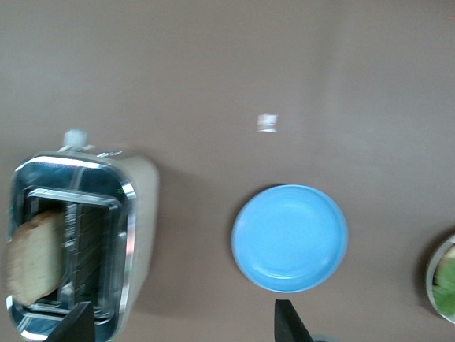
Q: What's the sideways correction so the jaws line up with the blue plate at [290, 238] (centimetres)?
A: Estimate: 16.3 centimetres to the right.
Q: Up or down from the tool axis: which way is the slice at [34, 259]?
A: Shift down.
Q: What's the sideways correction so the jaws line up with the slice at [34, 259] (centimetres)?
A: Estimate: 18.7 centimetres to the left.
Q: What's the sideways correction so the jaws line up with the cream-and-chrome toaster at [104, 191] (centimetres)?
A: Estimate: 10.8 centimetres to the left.
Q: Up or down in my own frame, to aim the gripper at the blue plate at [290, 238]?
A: Shift down.
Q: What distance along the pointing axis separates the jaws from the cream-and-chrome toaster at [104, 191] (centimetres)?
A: 19.7 centimetres or so.
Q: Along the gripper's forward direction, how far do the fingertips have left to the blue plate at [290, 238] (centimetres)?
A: Approx. 38.5 centimetres.
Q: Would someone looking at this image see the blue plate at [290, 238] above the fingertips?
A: Yep.
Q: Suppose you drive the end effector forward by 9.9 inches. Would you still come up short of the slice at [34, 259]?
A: Nope
